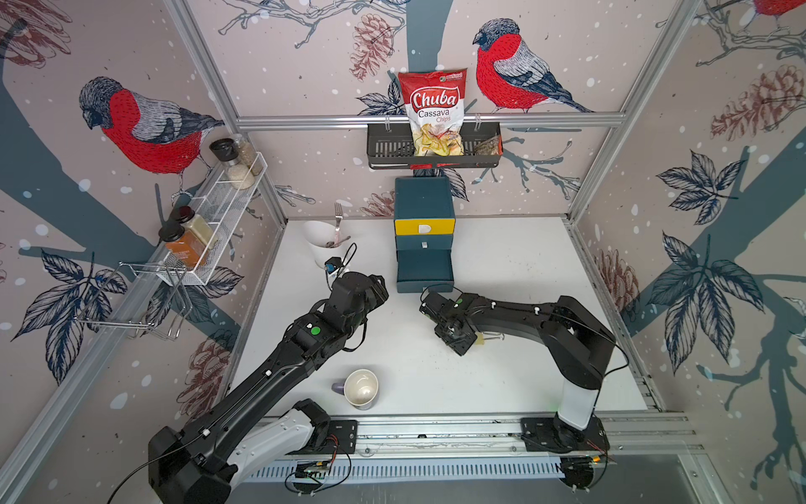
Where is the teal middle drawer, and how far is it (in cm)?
(427, 241), 100.2 cm
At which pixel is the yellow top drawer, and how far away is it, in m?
(426, 226), 0.944 m
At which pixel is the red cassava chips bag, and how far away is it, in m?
(435, 100), 0.819 m
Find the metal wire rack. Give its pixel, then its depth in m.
(138, 300), 0.594 m
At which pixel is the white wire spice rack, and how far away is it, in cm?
(224, 203), 84.2 cm
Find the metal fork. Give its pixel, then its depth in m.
(338, 208), 1.043 m
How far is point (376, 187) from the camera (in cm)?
118.3
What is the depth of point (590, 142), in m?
1.056
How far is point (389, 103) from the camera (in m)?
0.945
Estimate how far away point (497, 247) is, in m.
1.131
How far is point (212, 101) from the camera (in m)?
0.869
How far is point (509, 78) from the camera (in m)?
0.885
